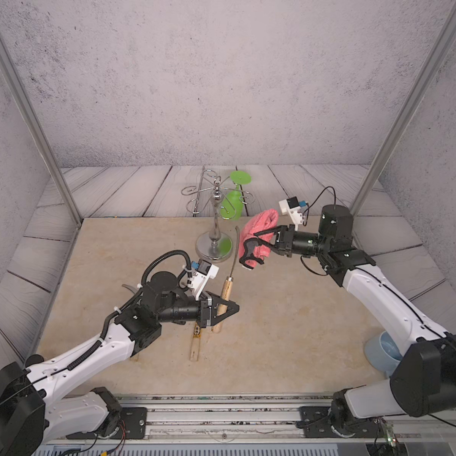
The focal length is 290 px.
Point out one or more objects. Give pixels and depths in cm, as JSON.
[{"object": "green plastic goblet", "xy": [234, 200], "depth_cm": 100.7}, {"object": "chrome glass holder stand", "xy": [215, 244], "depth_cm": 111.4}, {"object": "aluminium mounting rail base", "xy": [171, 425], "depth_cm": 75.6}]
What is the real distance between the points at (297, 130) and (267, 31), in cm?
31.7
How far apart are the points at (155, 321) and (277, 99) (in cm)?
76.2
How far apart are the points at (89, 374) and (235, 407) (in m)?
0.46
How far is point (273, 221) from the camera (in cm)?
73.5
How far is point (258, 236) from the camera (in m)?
0.73
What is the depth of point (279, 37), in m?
0.78
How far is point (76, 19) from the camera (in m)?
0.74
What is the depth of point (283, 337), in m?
0.90
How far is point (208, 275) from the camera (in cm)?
65.7
